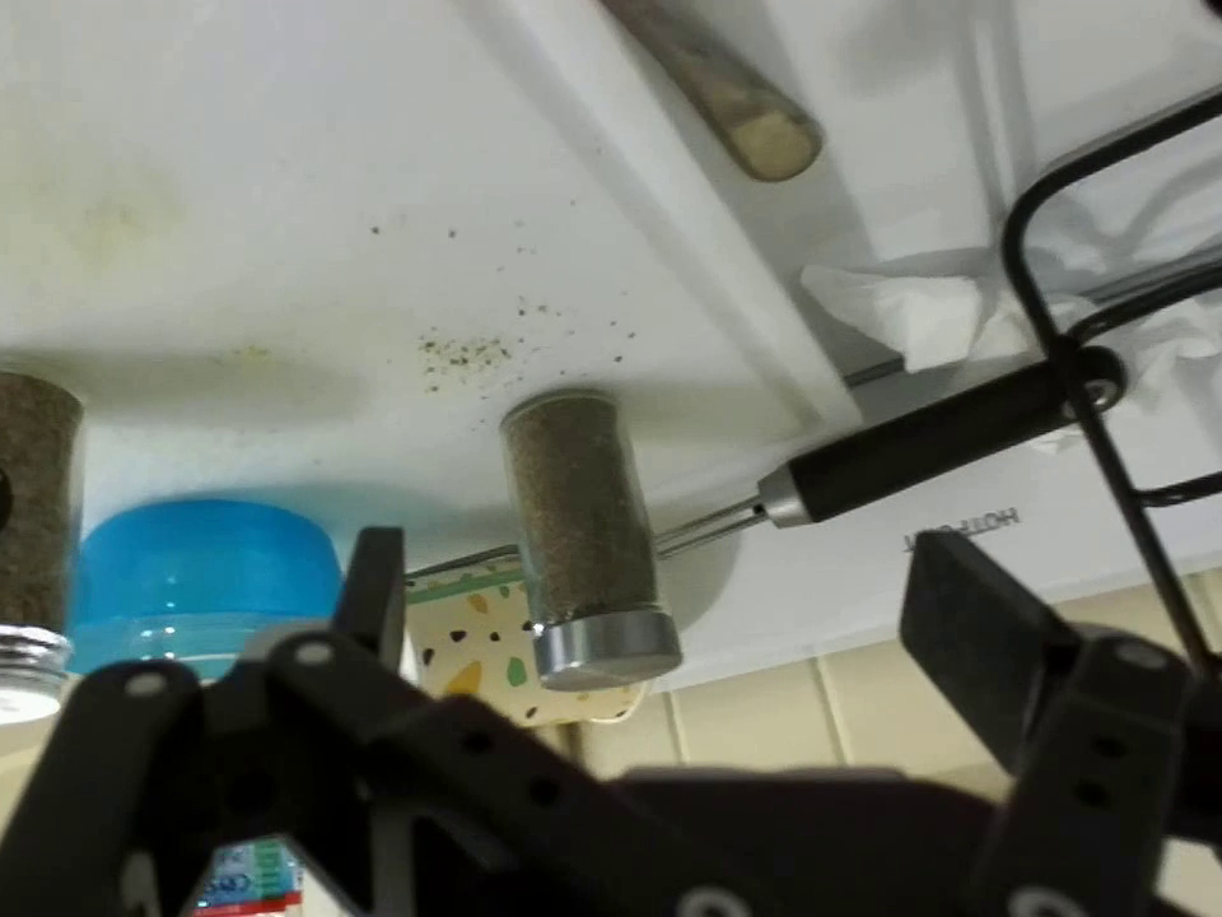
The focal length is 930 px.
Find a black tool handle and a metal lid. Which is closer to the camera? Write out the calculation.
Black tool handle: at (1008, 409), depth ≈ 33.8 cm
Metal lid: at (601, 651), depth ≈ 26.9 cm
Depths: 26.9 < 33.8
Answer: metal lid
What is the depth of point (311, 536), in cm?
36.5
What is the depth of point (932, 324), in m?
0.339
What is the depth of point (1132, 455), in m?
0.360
